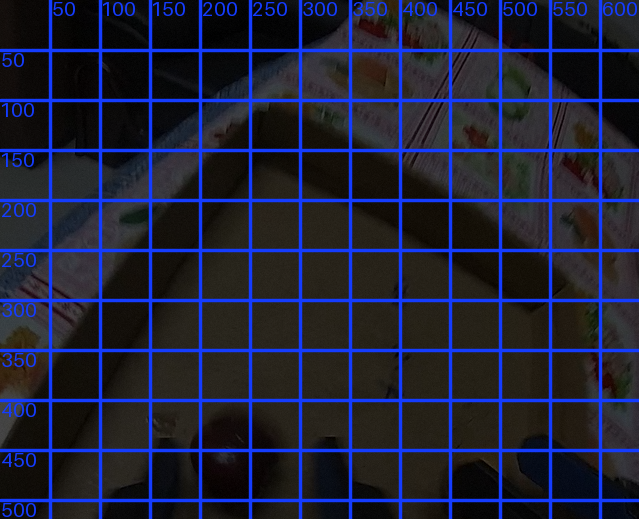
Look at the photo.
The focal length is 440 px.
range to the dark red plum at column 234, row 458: 111mm.
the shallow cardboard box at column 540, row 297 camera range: 245mm.
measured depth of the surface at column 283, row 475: 141mm.
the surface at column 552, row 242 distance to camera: 316mm.
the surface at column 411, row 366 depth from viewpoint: 191mm.
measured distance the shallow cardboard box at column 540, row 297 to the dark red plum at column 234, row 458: 210mm.
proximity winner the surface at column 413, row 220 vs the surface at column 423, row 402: The surface at column 423, row 402.
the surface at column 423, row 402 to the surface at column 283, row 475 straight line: 73mm.
